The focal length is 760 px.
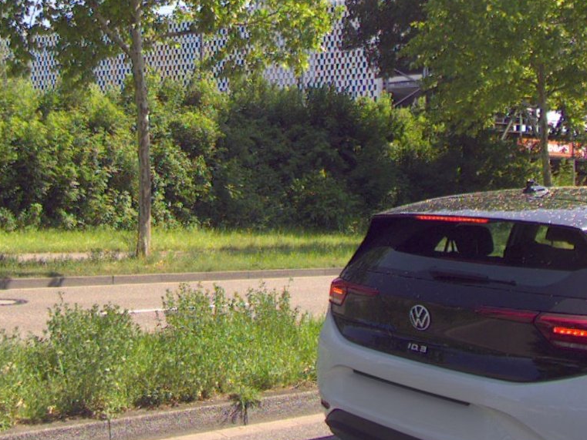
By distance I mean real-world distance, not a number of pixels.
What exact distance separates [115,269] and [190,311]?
7329mm

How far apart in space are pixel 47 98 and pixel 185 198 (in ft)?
21.5

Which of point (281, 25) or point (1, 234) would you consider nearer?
point (281, 25)

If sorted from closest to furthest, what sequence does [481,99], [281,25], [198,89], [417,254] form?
[417,254] < [281,25] < [481,99] < [198,89]

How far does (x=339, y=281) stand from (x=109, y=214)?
76.5 ft

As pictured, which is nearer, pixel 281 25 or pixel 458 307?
pixel 458 307

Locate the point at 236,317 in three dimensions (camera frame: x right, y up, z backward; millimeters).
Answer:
(-512, -814, -6632)

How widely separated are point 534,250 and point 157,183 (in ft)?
87.2

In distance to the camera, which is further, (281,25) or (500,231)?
(281,25)

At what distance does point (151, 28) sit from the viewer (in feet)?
58.9

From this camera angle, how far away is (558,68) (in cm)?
2458

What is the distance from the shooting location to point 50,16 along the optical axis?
15.4 m

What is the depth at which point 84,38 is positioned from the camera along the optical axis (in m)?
16.9

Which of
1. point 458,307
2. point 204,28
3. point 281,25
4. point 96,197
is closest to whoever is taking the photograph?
point 458,307

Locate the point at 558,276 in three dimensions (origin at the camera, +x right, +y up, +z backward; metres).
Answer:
(1.00, -0.20, -3.21)

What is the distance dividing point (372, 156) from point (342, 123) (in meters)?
3.35

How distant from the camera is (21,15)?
1406 centimetres

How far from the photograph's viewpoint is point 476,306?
3271 millimetres

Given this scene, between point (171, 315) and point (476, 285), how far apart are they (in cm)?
325

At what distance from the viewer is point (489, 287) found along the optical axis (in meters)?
3.24

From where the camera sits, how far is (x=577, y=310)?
3142mm

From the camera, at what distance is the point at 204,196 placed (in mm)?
29620

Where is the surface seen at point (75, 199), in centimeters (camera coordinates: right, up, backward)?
(-759, 69, -2573)
